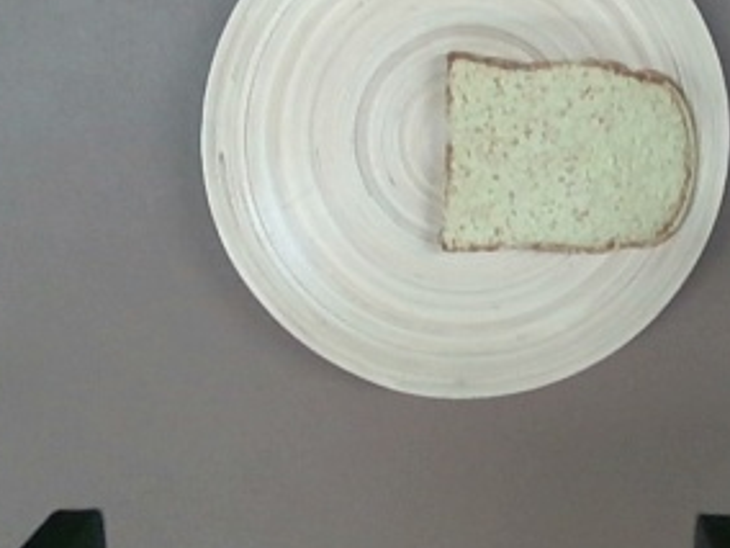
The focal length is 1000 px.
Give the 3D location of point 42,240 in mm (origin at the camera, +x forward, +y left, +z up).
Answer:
(644, 200, 22)

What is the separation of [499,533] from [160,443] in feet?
0.747

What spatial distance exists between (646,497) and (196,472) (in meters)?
0.293

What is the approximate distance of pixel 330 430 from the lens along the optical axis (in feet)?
2.158

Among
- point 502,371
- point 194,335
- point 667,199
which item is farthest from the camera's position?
point 194,335

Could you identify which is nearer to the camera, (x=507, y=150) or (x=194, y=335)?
(x=507, y=150)

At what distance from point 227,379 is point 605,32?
32.1cm

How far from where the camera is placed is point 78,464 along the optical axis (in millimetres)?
675

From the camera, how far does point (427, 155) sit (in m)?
0.596

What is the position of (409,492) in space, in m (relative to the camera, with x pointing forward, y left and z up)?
(0.661, -0.031, -0.141)

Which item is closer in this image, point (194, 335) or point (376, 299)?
point (376, 299)

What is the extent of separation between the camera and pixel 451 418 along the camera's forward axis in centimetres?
64.9

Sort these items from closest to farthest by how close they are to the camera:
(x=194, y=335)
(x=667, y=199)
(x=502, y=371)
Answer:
(x=667, y=199), (x=502, y=371), (x=194, y=335)

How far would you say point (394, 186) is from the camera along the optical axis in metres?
0.601

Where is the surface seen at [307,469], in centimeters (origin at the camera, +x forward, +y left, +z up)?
(66.4, 3.6, -12.5)

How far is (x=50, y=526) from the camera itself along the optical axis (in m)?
0.157

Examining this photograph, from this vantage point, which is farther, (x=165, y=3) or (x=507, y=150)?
(x=165, y=3)

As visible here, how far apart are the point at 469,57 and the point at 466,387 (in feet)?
0.647

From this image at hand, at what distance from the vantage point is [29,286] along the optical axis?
2.137 ft

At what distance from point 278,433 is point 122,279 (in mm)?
140

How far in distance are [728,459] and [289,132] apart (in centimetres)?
34.9

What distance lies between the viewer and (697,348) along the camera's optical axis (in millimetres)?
622

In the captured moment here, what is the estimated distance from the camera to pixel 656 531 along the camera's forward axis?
25.59 inches
